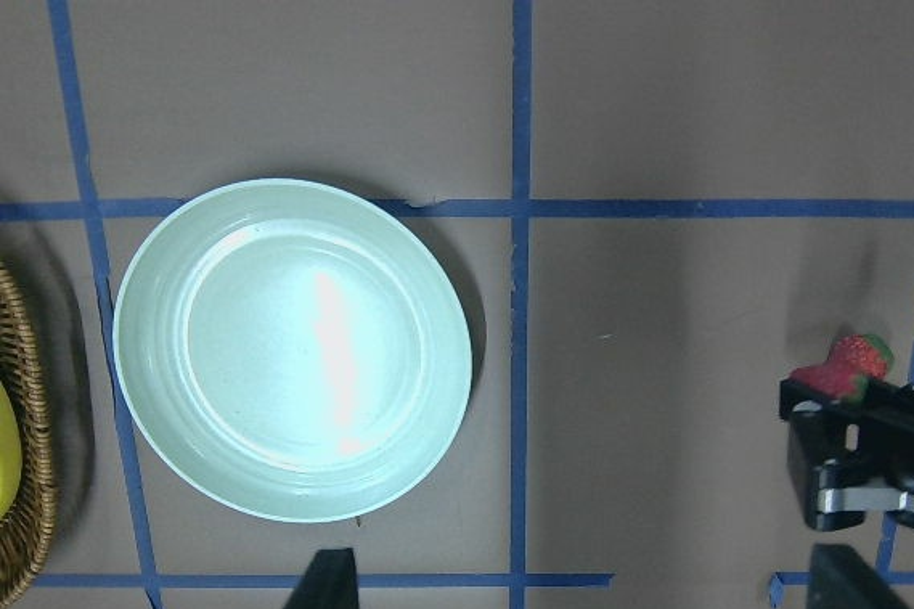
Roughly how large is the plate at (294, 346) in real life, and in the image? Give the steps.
Physical size: about 19.7 cm
Edges: (114, 351), (469, 351)
Size in the image = 469 - 114 = 355 px
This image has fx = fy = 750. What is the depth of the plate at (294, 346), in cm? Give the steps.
Distance from the camera = focal length * physical size / size in the image = 750 * 19.7 / 355 = 41.6 cm
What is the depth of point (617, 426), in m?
0.460
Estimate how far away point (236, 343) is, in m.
0.434
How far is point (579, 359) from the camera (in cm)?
44.6
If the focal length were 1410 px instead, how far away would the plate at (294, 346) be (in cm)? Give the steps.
Distance from the camera = focal length * physical size / size in the image = 1410 * 19.7 / 355 = 78.2 cm
